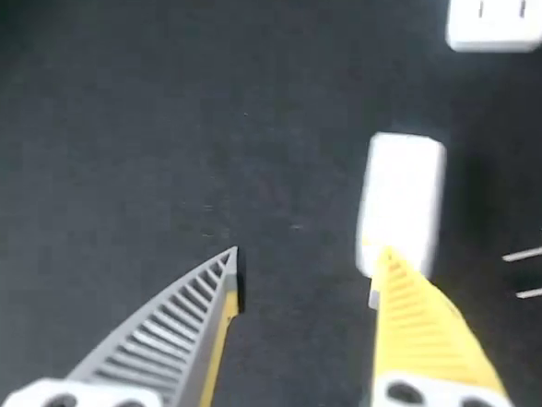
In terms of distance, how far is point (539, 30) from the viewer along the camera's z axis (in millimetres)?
135

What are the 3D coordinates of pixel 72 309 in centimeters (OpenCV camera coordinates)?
(-11.8, 6.3, 24.9)

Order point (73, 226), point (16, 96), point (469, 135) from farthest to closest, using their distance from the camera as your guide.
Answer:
1. point (16, 96)
2. point (73, 226)
3. point (469, 135)

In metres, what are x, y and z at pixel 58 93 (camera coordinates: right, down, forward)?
(-0.136, -0.070, 0.266)

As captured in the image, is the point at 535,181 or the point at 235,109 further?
the point at 235,109

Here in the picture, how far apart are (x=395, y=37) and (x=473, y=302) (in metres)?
0.109

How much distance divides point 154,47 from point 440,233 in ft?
0.583

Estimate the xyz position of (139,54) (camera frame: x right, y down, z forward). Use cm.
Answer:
(-7.5, -8.5, 23.8)

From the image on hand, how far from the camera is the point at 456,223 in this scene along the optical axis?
0.528ft

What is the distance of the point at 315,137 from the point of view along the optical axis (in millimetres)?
188

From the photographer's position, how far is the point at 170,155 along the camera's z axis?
223 millimetres

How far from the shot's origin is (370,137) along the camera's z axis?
178 mm

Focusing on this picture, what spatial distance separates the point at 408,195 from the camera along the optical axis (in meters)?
0.143

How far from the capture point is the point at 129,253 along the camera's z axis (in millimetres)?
232

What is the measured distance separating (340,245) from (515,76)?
9.2cm

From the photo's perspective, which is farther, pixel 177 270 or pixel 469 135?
pixel 177 270

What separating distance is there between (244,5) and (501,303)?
174 mm

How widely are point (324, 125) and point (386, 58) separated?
0.037 m

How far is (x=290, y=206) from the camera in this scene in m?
0.191

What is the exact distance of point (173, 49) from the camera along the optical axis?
0.227m

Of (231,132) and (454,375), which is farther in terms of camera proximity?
(231,132)

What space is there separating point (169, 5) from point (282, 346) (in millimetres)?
188

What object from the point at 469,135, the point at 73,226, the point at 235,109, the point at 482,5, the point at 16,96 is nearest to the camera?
the point at 482,5
